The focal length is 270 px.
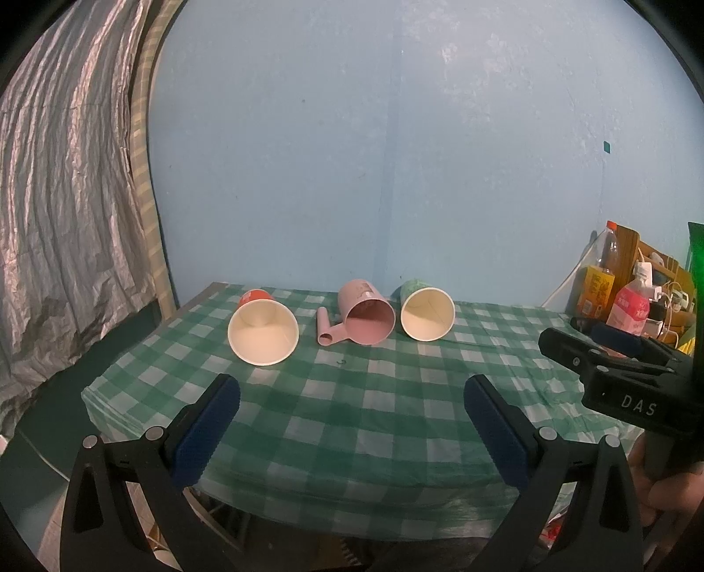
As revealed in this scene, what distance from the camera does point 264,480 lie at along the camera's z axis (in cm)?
18.1

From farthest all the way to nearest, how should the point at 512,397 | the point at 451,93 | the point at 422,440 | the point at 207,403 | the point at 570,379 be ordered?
the point at 451,93, the point at 570,379, the point at 512,397, the point at 422,440, the point at 207,403

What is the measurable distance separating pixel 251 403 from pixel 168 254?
487 mm

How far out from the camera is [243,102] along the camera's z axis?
1.341 feet

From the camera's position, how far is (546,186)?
43.8 cm

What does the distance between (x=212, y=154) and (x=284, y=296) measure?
1.116ft

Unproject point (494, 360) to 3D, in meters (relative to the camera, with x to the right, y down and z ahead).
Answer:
(0.224, 0.097, 0.370)

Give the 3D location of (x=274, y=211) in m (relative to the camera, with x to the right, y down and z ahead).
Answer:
(-0.149, -0.168, 0.501)

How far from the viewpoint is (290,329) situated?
33.3 cm

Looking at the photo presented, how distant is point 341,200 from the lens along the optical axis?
0.488m

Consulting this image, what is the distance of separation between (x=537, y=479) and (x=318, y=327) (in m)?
0.366

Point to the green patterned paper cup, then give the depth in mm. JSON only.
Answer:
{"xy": [426, 313], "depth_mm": 443}

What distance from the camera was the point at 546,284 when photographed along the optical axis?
53.0cm

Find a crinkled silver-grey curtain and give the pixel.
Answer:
(66, 211)

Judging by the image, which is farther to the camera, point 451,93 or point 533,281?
point 533,281

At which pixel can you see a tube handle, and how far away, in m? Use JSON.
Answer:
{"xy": [323, 327], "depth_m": 0.391}

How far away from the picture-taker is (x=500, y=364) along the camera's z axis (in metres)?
0.358

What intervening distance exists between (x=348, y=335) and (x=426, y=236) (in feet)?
0.860

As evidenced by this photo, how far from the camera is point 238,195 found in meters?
0.488

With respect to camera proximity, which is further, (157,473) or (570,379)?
(570,379)
